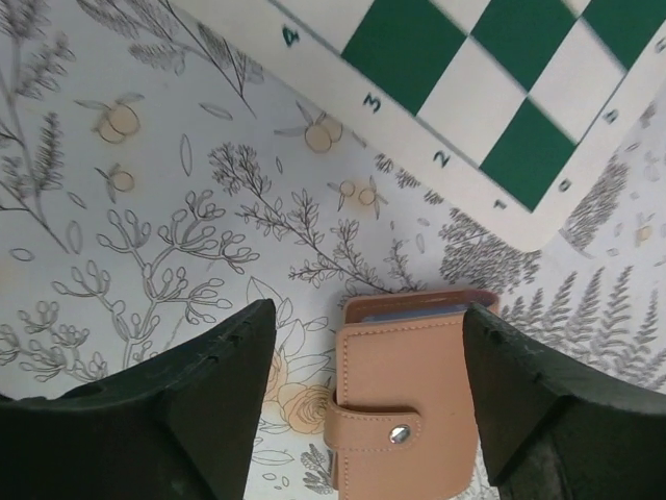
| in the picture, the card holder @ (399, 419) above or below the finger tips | below |
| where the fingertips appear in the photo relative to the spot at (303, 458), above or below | above |
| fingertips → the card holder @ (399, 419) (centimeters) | 6.7 |
